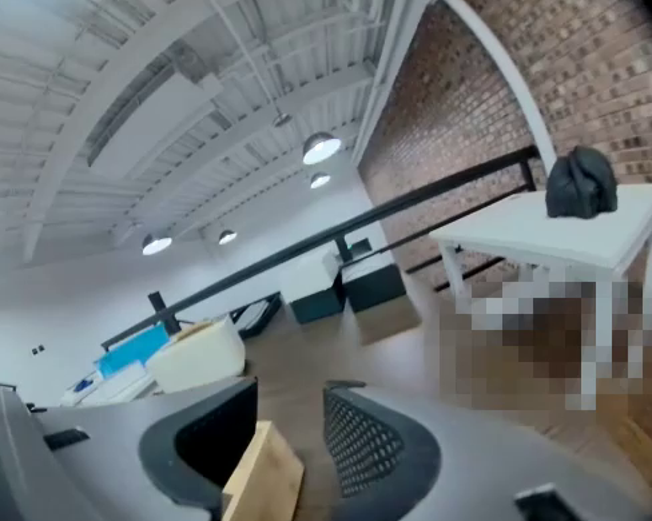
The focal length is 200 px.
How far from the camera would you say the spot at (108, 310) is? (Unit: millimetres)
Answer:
2517 mm
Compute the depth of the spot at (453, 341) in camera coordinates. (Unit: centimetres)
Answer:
26.9 cm
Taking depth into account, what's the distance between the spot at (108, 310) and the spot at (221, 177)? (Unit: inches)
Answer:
150.2 in
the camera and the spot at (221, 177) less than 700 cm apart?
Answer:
yes
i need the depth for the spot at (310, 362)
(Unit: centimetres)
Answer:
36.8 cm
